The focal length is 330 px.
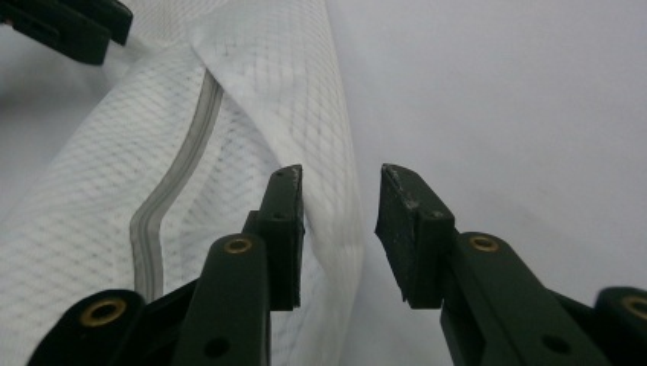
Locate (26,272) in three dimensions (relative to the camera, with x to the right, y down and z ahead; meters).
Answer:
(-0.122, 0.037, 0.135)

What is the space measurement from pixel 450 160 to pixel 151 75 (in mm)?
181

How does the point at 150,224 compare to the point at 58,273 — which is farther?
the point at 150,224

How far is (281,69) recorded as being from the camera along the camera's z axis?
0.177 meters

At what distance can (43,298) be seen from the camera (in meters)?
0.130

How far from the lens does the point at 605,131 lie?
0.531 ft

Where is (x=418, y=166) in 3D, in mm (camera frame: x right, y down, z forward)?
(50, -8, 173)

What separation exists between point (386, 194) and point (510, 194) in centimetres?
9.5

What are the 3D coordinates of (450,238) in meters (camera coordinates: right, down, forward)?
(0.029, 0.013, 0.075)

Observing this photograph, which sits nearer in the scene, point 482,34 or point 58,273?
point 58,273

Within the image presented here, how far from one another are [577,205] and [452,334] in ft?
0.397

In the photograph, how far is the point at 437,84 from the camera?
0.193m

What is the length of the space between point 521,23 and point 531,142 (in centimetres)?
8.5

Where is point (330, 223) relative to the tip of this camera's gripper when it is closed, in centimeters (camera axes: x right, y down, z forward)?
(-0.6, 0.9, 1.6)

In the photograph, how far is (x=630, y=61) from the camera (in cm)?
17.5

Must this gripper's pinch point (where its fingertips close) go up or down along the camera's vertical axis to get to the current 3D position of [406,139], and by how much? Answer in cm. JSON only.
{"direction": "up", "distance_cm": 3.0}

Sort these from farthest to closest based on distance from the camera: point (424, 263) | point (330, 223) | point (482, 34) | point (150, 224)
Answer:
point (482, 34)
point (150, 224)
point (330, 223)
point (424, 263)

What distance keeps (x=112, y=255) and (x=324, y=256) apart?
9.4 cm

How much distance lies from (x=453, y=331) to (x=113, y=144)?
0.185m

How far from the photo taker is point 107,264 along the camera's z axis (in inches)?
5.49

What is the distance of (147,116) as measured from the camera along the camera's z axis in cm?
18.6

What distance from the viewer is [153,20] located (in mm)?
269

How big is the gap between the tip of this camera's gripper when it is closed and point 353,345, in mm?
71

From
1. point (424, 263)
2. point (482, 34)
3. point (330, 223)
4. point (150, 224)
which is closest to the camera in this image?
point (424, 263)

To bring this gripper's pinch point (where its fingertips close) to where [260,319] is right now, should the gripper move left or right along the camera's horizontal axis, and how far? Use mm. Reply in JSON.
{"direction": "left", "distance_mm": 19}

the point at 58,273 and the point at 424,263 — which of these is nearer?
the point at 424,263

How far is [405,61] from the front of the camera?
205mm
